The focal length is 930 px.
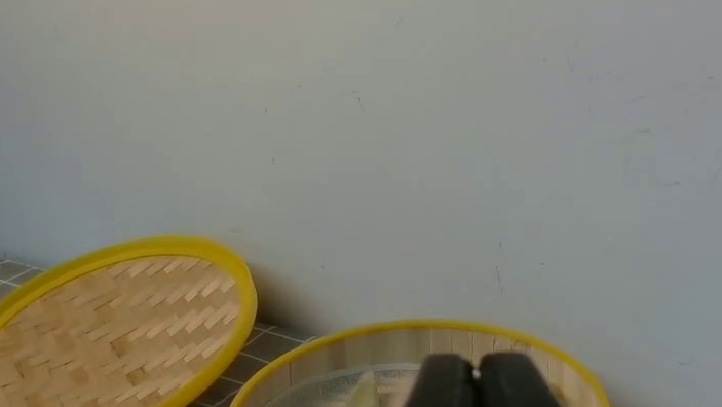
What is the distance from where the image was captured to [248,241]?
899 millimetres

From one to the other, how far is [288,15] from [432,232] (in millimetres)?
218

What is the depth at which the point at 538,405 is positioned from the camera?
0.324ft

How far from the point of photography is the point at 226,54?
83.6cm

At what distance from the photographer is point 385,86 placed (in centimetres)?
75.2

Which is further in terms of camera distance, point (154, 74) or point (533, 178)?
point (154, 74)

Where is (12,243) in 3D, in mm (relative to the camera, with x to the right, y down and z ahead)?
(-395, 45, 1110)

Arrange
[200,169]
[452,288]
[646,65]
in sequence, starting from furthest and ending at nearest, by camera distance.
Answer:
[200,169]
[452,288]
[646,65]

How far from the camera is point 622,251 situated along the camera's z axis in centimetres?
68.2

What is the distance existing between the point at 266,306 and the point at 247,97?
0.684ft

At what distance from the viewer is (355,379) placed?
0.744m

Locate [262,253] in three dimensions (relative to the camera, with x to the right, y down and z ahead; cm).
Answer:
(-9.2, 4.7, 89.3)

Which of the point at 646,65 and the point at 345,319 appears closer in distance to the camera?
the point at 646,65

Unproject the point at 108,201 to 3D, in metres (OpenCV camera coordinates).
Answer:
(-0.259, -0.002, 0.993)

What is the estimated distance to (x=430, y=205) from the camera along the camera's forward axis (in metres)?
0.765

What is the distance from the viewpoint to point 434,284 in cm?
79.0

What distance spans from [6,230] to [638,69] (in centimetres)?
77.3

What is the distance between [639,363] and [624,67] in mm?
232

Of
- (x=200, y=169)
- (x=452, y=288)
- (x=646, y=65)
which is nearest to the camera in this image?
(x=646, y=65)

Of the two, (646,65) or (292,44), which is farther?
(292,44)

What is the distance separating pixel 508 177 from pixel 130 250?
392 mm

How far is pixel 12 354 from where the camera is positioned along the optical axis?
0.835 metres

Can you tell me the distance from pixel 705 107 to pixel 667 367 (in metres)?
0.207
